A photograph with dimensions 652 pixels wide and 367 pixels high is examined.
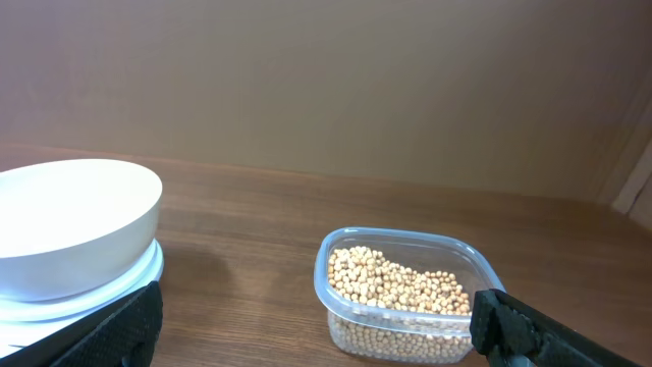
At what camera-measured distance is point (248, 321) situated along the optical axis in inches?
12.40

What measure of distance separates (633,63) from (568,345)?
68.4 centimetres

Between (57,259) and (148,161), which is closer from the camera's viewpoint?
(57,259)

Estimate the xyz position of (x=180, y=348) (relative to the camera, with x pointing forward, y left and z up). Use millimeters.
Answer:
(284, 123, -143)

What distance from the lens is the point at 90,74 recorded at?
57.9 centimetres

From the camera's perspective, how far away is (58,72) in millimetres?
580

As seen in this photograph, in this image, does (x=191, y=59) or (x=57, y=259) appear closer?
(x=57, y=259)

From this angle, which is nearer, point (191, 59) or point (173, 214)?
point (173, 214)

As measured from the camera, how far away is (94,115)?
0.612 metres

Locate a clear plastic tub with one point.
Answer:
[409, 296]

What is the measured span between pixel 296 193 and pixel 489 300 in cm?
47.6

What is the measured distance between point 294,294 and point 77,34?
56.7 cm

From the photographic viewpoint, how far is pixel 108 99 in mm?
597

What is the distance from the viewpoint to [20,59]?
57.4cm

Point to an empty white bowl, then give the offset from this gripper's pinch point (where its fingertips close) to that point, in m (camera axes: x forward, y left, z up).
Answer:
[70,224], offset (0.253, 0.267, -0.009)

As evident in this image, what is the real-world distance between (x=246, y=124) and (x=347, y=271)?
398 mm

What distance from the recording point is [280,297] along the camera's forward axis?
0.347 metres

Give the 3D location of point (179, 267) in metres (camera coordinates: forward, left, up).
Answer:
(0.373, 0.162, -0.096)

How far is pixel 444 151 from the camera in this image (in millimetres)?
607
